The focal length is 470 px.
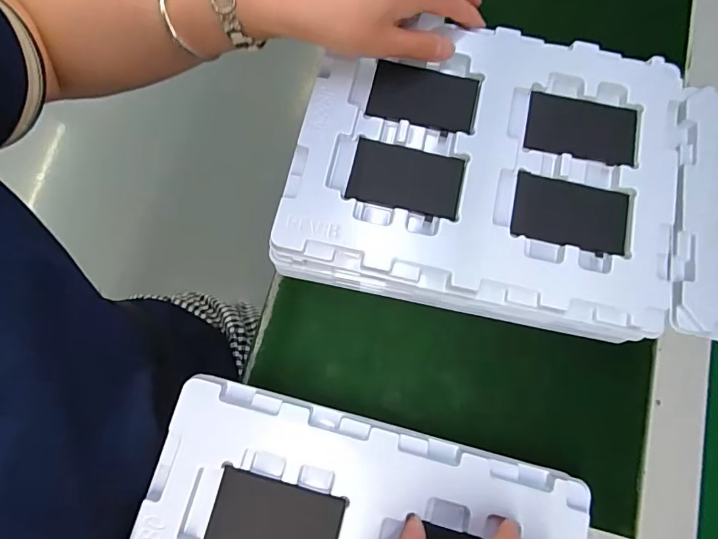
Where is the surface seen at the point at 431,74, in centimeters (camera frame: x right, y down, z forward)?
(5.8, -15.4, 37.4)

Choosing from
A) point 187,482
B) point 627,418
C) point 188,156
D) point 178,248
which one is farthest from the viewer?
point 178,248

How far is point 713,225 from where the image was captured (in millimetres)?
381

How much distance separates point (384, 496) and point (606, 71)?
13.92 inches

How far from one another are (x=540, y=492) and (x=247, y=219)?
662mm

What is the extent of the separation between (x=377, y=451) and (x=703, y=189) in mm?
336

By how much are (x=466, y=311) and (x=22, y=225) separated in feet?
0.948

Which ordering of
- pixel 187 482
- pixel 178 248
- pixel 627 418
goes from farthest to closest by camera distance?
pixel 178 248 > pixel 627 418 > pixel 187 482

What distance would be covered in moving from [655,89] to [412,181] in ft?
0.670

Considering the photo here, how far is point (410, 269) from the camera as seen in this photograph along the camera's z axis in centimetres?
32.9

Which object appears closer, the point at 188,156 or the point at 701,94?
the point at 701,94

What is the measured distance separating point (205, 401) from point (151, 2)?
283mm

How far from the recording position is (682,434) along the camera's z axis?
342mm

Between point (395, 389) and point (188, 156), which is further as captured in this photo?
point (188, 156)

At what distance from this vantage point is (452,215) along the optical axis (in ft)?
1.117

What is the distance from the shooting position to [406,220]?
34.0 centimetres

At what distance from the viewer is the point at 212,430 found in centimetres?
31.2

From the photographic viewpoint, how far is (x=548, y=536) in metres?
0.297

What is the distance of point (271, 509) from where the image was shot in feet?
1.002

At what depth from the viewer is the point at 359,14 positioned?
32.0cm

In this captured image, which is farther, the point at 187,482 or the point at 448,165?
the point at 448,165

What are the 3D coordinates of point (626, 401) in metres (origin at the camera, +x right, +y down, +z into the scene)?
(0.199, 0.098, 0.352)

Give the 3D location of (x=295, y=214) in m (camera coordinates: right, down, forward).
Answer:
(-0.045, -0.039, 0.335)
